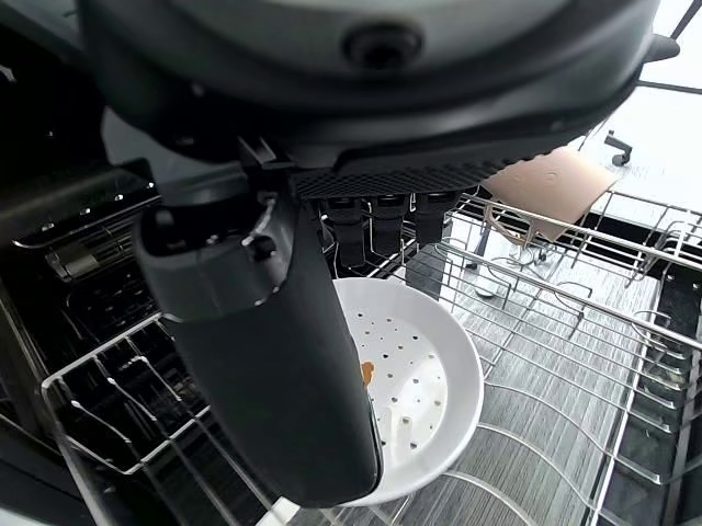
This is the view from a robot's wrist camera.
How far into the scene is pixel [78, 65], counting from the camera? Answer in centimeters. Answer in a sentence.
Pixel [78, 65] sits 7.2 cm from the camera.
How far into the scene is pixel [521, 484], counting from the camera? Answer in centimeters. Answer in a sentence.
Pixel [521, 484] sits 26.1 cm from the camera.
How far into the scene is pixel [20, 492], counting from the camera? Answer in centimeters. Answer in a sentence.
Pixel [20, 492] sits 18.3 cm from the camera.
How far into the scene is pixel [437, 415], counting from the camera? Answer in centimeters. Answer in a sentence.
Pixel [437, 415] sits 24.9 cm from the camera.
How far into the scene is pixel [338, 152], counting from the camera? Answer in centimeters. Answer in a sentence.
Pixel [338, 152] sits 5.8 cm from the camera.
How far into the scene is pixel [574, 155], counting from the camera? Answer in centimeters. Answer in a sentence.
Pixel [574, 155] sits 30.5 cm from the camera.
